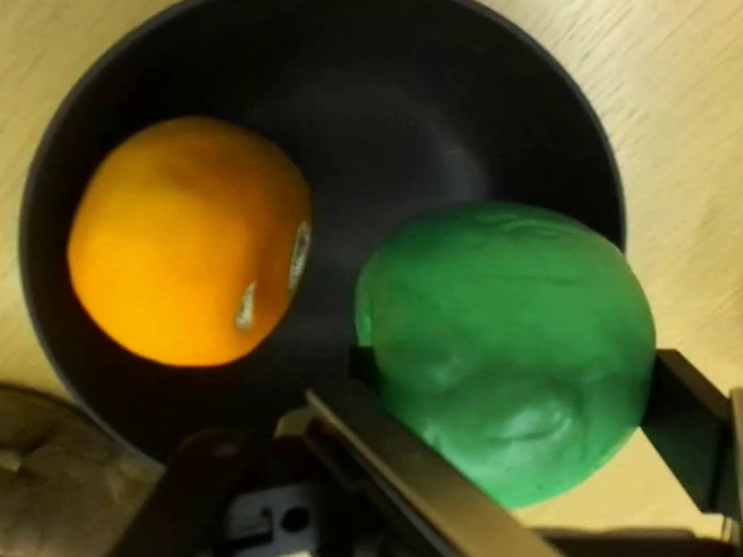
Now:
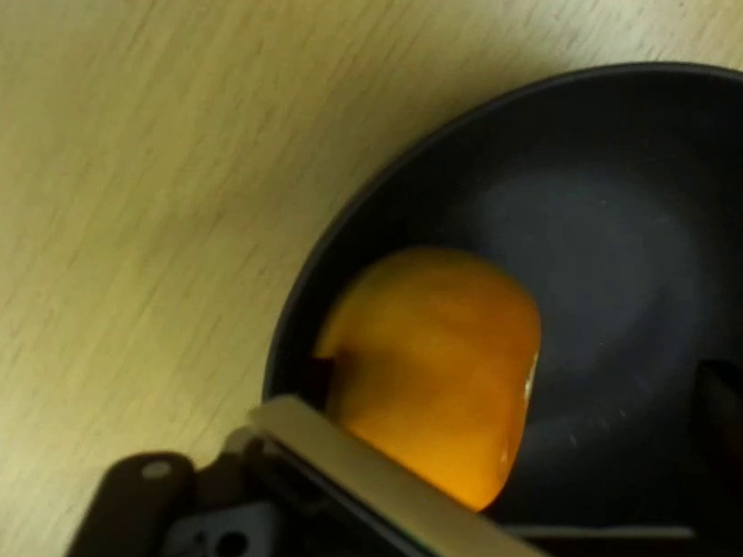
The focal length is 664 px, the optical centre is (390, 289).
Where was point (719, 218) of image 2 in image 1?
[500, 154]
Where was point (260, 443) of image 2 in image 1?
on the gripper
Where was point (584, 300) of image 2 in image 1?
[382, 210]
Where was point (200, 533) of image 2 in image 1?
on the gripper
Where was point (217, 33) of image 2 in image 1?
out of view
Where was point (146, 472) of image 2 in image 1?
on the gripper
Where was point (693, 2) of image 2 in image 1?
out of view
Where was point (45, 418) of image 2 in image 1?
out of view
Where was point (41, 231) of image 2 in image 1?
out of view
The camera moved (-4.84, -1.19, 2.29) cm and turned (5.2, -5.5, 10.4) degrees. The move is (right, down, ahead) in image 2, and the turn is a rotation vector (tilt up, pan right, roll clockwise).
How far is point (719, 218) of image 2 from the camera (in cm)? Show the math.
Same point in image 1: (500, 154)
Lens distortion: small
Without the rotation = (500, 154) rotated by (-5.2, 5.5, -10.4) degrees = (543, 190)
Parallax in x = 543 - 719 = -176 px
Pixels from centre = 543 - 390 = 153 px
Depth = (focal length * move right - pixels from centre * move ahead) / parallax = (664 * (-4.84) - 153 * 2.29) / (-176) = (-3213.76 - 350.37) / (-176) = -3564.13 / (-176) = 20.3 cm
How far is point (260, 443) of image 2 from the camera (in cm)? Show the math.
Same point in image 1: it moves with the camera, so can't triangulate
Depth ≈ 11.3 cm
